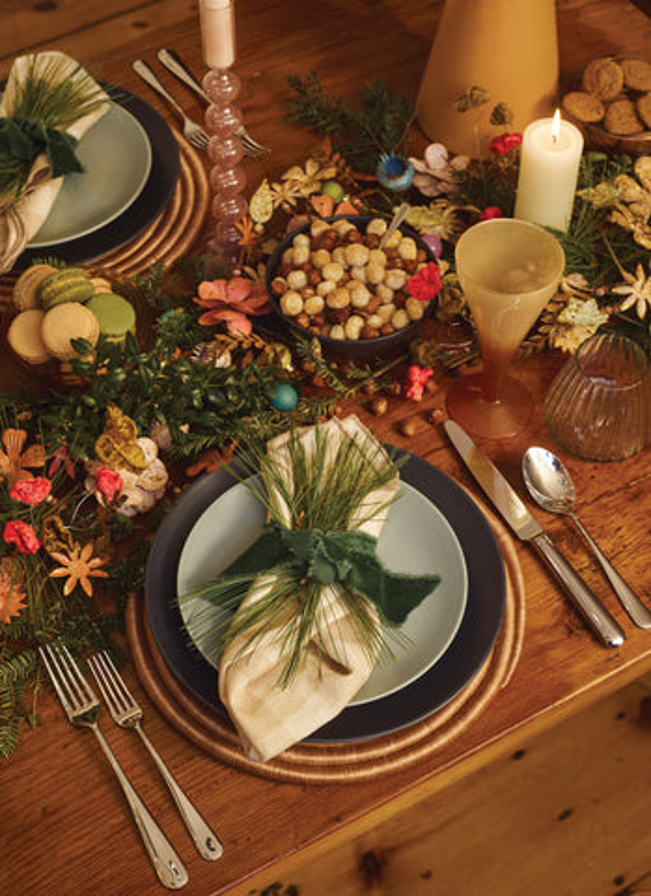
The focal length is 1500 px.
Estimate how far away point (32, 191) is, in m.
1.378
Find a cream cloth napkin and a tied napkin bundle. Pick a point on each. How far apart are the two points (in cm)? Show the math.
Cream cloth napkin: at (323, 656), depth: about 110.4 cm
Tied napkin bundle: at (310, 588), depth: about 112.3 cm
Offset across the image: about 4.9 cm
Depth offset = 112.3 - 110.4 = 1.9 cm
Straight-line distance = sqrt(offset across the image^2 + depth offset^2) = sqrt(4.9^2 + 1.9^2) = 5.3 cm
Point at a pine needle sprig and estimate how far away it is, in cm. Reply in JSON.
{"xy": [284, 588], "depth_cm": 112.7}
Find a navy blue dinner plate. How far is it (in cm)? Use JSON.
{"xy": [373, 710], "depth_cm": 111.3}
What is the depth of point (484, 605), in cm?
116.1
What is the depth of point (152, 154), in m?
1.454
